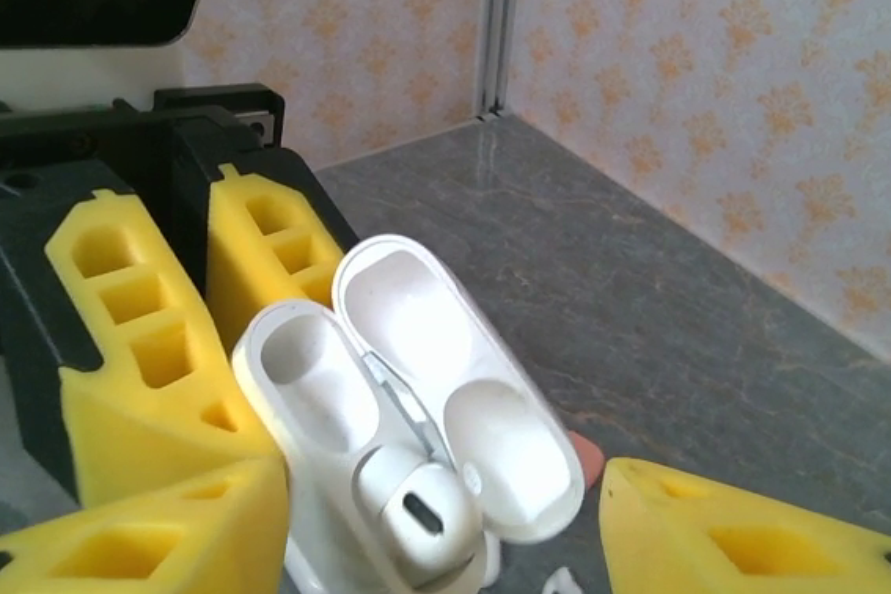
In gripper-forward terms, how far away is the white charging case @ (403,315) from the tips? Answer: 30 mm or so.
